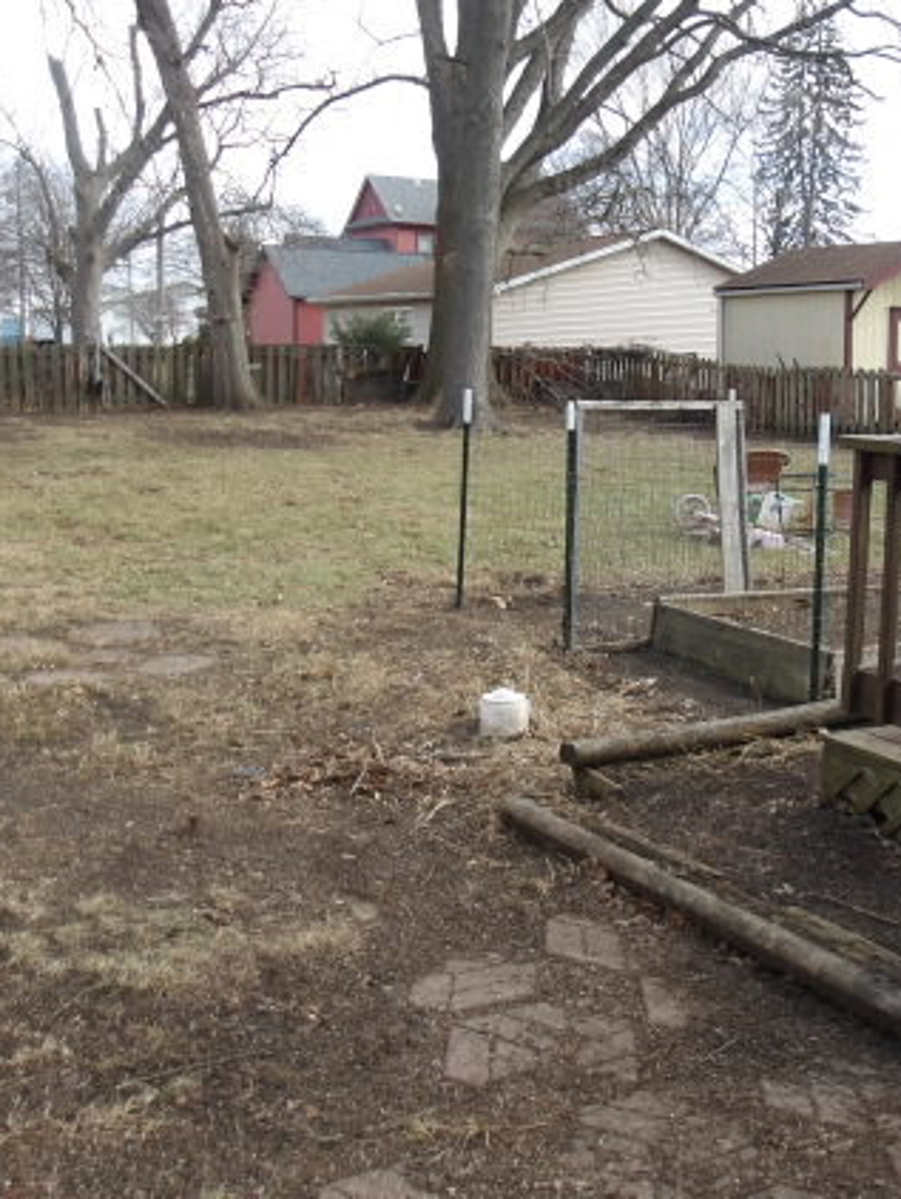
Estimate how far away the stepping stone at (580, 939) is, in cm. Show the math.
Endpoints: (544, 936), (626, 956)
Physical span ≈ 20.6 cm
Apparent span = √((626 − 544)² + (956 − 936)²) = 84 px
Focal length ≈ 1420 px
Distance = focal length × physical span / apparent span = 1420 × 20.6 / 84 = 348.2 cm
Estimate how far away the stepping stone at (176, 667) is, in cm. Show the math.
Endpoints: (138, 667), (211, 666)
Physical span ≈ 32.0 cm
Apparent span = √((211 − 138)² + (667 − 666)²) = 73 px
Distance = focal length × physical span / apparent span = 1420 × 32.0 / 73 = 622.5 cm
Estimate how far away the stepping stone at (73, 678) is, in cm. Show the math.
Endpoints: (26, 677), (111, 680)
Physical span ≈ 35.8 cm
Apparent span = √((111 − 26)² + (680 − 677)²) = 85 px
Distance = focal length × physical span / apparent span = 1420 × 35.8 / 85 = 598.1 cm
